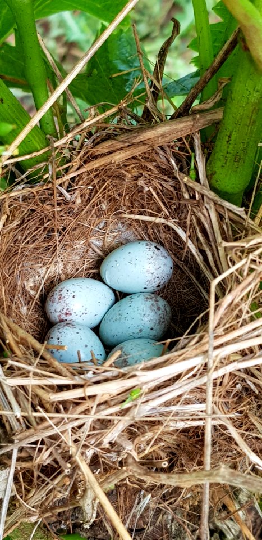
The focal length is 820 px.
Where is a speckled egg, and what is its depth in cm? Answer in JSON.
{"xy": [137, 267], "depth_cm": 33.6}
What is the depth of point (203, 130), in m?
0.320
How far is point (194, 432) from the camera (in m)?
0.283
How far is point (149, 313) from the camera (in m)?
0.326
